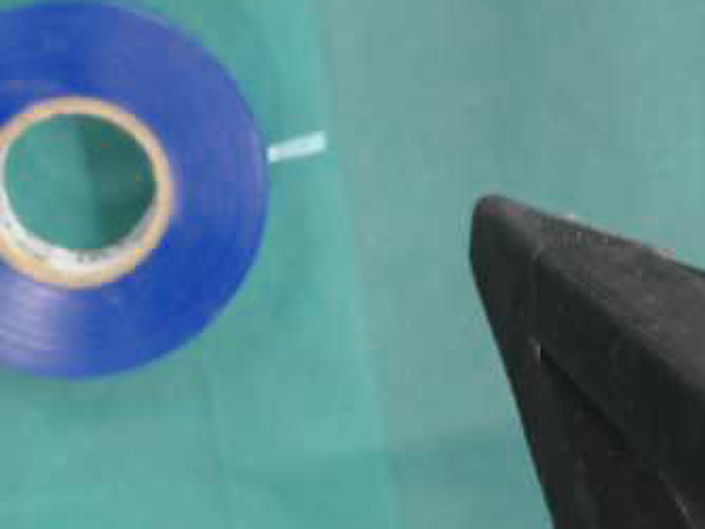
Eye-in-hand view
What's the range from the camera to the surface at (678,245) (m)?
0.305 m
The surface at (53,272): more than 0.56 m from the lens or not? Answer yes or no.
No
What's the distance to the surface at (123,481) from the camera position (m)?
0.292 m
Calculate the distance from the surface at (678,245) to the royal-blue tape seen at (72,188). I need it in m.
0.133 m
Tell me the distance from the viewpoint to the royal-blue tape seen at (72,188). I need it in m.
0.277 m
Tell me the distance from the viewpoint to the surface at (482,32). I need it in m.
0.287 m
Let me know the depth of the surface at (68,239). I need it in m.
0.279 m
